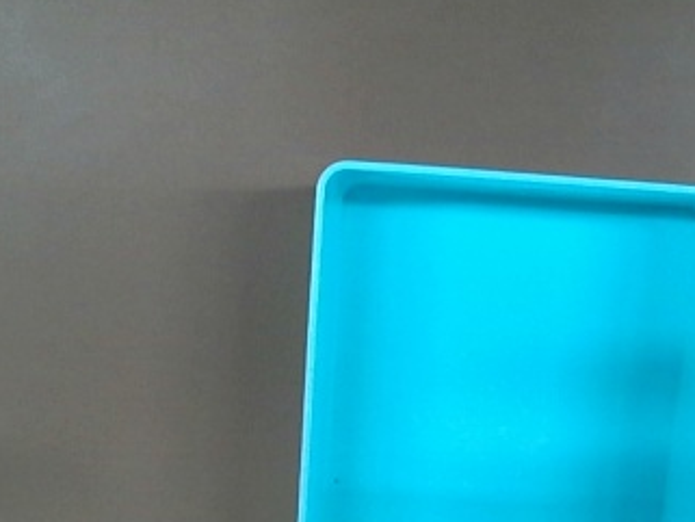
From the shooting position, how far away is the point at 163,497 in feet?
1.759

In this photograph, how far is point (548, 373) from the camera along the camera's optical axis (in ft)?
1.718

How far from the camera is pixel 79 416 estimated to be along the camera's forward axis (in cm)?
53.3

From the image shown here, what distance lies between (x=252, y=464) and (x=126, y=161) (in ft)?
0.673

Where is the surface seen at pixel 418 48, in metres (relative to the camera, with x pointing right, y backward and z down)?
(0.043, -0.507, -0.126)

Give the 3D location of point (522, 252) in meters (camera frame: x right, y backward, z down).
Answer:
(0.109, -0.518, -0.005)

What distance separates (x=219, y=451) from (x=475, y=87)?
0.908 ft

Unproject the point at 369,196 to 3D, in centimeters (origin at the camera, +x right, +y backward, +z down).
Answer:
(1.3, -51.5, -3.9)

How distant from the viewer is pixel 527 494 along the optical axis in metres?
0.531

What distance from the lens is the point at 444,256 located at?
1.704ft

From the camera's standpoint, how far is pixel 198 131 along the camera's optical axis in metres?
0.515

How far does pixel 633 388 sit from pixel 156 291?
306 mm

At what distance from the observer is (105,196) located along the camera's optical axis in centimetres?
52.0

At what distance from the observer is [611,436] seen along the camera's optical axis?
1.726 ft

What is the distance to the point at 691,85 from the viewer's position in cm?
50.4

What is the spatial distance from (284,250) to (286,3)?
0.147 meters

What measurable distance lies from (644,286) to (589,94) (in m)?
0.123

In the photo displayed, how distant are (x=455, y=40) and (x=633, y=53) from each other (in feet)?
0.350
